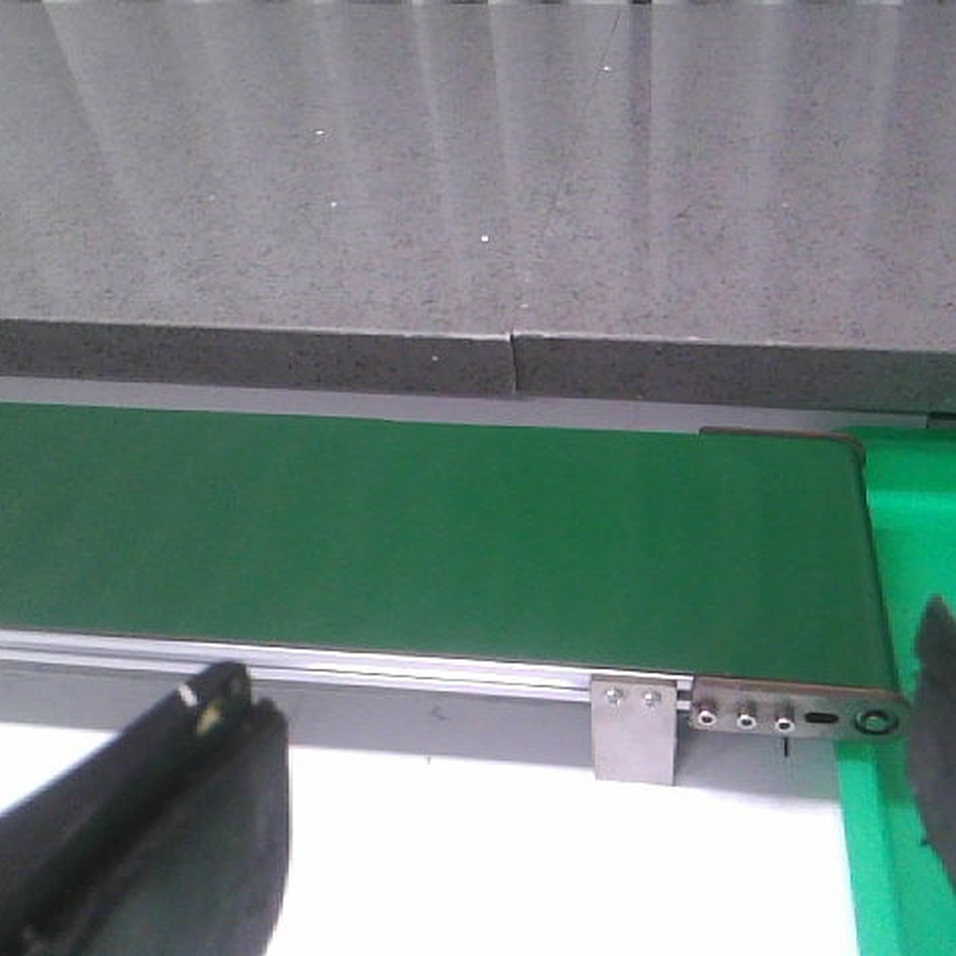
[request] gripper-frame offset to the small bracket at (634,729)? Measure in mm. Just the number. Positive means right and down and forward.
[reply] (21, 171, 233)
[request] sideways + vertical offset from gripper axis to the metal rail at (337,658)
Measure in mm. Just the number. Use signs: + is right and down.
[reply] (-97, 142)
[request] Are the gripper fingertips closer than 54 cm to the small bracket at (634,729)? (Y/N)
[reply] Y
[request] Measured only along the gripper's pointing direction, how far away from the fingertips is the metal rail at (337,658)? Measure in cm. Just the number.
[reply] 23.9
